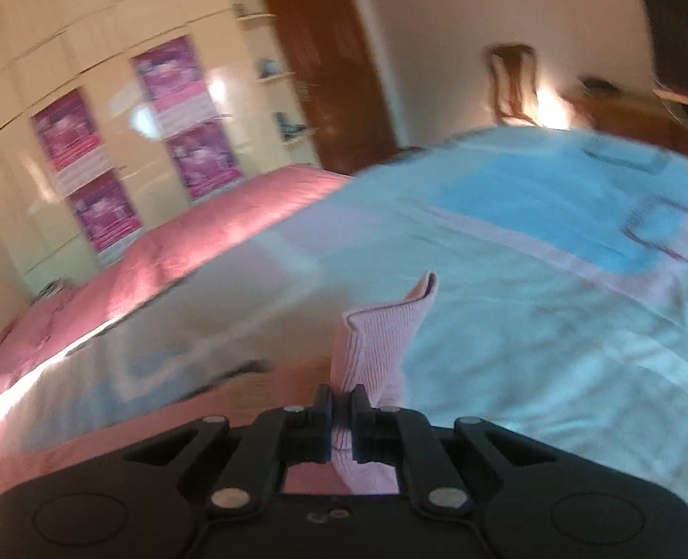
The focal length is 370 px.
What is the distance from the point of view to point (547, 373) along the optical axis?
0.503 ft

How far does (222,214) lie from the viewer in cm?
143.8

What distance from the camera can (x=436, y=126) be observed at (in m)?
2.912

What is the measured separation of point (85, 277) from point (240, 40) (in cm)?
190.9

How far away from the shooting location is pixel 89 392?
28.8cm

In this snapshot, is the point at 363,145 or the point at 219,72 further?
the point at 363,145

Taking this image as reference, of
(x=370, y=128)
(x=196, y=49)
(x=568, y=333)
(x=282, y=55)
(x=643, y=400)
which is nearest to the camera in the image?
(x=643, y=400)

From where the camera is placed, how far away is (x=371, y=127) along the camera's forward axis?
3.219 meters

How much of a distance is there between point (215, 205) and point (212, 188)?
0.826 m

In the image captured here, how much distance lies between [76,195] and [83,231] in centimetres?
24.8

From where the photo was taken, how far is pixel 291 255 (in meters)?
0.377

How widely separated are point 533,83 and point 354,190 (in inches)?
85.03

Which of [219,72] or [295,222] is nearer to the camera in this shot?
[295,222]

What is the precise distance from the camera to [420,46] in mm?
2506

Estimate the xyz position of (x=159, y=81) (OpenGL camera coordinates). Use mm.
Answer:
(-1178, 1301, -1913)

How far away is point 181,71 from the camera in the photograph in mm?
1965

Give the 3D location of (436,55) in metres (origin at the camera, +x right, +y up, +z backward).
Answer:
(0.712, 1.762, -2.439)
